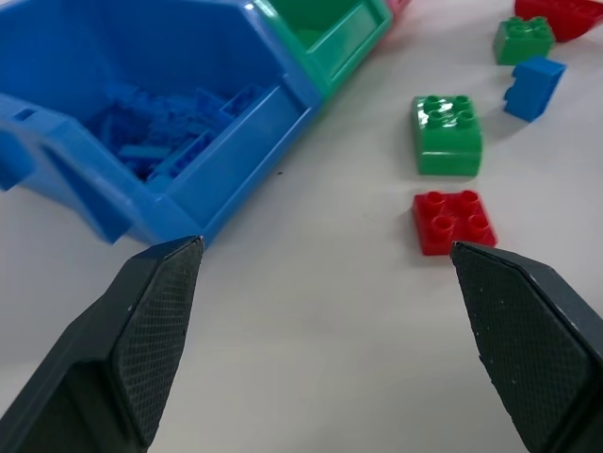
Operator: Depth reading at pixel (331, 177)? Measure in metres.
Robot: 0.221 meters or so.
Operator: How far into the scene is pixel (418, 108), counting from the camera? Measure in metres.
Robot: Close to 0.230 meters.
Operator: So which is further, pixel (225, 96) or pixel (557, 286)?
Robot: Pixel (225, 96), it's more distant.
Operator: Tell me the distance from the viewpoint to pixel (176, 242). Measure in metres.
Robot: That's 0.093 meters.
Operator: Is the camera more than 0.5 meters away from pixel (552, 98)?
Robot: no
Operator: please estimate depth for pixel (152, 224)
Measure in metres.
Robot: About 0.156 meters.
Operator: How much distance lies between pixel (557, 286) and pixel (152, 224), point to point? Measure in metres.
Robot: About 0.141 meters apart.
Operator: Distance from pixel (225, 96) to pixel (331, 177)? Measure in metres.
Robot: It's about 0.091 meters.
